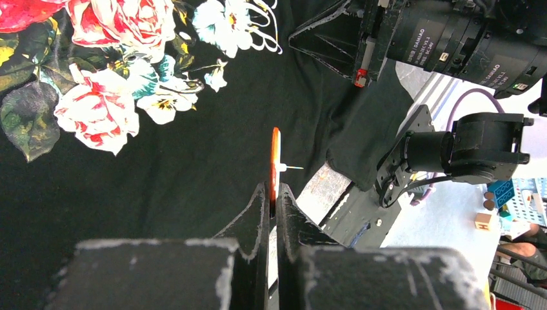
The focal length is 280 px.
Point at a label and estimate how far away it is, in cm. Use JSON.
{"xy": [427, 31], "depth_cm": 20.4}
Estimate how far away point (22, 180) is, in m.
0.167
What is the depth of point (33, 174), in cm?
17.0
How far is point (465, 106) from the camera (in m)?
0.616
